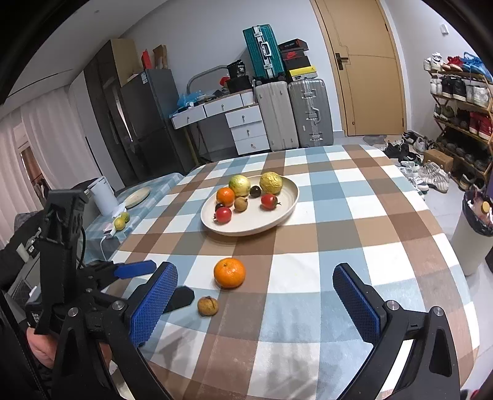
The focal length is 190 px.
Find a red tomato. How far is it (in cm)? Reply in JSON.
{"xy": [223, 213], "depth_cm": 35.0}
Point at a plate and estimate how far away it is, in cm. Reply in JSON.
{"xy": [255, 220], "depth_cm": 34.8}
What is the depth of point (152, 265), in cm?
22.2
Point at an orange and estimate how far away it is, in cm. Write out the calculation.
Location: (230, 271)
Opposite edges: (213, 273), (245, 273)
Size in pixels = 245 - 213 = 32 px
Real size ~ 4.1 cm
Depth = focal length * real size / size in pixels = 190 * 4.1 / 32 = 24.3 cm
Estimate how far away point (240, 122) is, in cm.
173.2
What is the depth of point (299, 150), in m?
0.607
